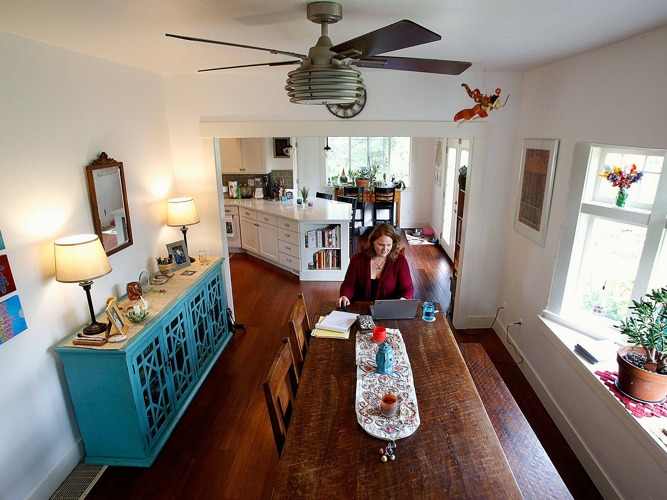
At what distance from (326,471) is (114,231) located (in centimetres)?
241

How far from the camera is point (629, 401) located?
7.00 ft

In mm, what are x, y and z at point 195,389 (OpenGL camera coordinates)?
(-1176, -1197, -3417)

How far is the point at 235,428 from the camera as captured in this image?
119 inches

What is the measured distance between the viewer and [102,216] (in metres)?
2.89

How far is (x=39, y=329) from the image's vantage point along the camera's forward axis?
240 centimetres

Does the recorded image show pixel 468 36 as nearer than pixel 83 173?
Yes

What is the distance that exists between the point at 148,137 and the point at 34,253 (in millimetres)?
1549

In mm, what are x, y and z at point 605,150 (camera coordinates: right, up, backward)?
(1930, 707, -2653)

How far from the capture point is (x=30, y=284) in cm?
234

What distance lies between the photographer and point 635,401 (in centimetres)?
213

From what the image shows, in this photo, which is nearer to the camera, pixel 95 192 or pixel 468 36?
pixel 468 36

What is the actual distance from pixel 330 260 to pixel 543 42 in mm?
4157

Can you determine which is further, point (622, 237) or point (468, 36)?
point (622, 237)

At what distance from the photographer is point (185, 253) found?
381 centimetres

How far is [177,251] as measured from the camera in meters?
3.72

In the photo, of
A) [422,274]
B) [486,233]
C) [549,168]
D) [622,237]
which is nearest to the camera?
[622,237]

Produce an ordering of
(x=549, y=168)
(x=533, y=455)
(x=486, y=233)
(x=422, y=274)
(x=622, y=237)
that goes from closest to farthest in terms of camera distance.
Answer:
(x=533, y=455)
(x=622, y=237)
(x=549, y=168)
(x=486, y=233)
(x=422, y=274)

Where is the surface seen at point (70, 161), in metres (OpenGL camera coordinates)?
(-1.71, 0.58, -2.64)

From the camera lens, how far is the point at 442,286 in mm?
5656

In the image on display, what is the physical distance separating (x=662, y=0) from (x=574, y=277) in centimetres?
198

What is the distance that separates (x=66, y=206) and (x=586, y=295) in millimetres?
3752

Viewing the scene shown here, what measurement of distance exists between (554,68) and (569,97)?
368mm
